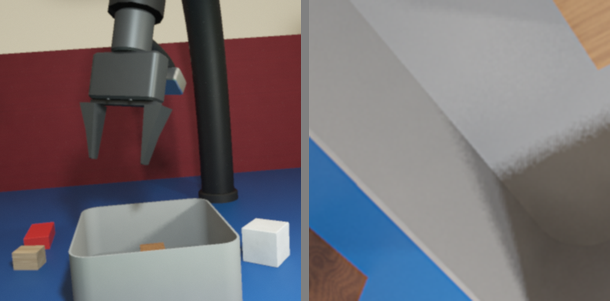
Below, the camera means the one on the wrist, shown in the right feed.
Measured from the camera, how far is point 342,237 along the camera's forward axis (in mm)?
364

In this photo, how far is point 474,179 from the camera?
297 mm

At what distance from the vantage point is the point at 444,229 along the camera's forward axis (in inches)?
10.28

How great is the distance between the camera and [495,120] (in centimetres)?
29.8

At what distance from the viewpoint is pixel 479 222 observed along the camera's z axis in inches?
11.19
